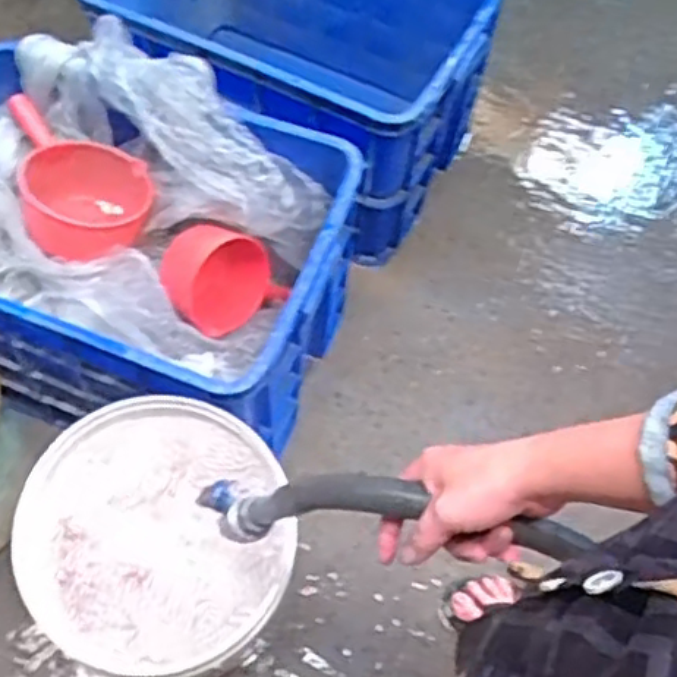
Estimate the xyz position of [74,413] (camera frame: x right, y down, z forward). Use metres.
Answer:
(-0.408, 0.116, 1.280)

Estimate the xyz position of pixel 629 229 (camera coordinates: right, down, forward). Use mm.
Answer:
(552, -210, 1645)

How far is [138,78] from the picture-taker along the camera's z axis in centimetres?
117.4

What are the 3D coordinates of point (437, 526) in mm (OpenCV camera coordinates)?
(61, 117, 541)

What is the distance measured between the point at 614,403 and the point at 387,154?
57.9 cm

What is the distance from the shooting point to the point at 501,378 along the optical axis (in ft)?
4.758

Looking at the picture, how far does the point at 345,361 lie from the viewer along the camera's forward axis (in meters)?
1.438

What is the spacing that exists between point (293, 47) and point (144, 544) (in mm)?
1152

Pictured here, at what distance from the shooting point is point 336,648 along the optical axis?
1.234m

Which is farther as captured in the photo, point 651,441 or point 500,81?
point 500,81

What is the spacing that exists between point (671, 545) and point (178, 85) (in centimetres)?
101.1

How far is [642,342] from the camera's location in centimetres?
151.1

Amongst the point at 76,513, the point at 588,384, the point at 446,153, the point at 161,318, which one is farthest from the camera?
the point at 446,153

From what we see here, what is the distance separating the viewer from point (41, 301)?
118.7 cm

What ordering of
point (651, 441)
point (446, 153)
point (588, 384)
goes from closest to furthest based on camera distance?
1. point (651, 441)
2. point (588, 384)
3. point (446, 153)

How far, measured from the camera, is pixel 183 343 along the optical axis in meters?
1.213

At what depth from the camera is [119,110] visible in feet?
3.953

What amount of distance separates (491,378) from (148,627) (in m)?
0.732

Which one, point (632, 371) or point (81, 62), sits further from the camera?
point (632, 371)

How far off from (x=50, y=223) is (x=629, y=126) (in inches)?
49.26

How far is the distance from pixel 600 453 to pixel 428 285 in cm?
103.2

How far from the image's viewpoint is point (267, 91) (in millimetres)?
1269

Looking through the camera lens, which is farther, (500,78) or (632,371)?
(500,78)
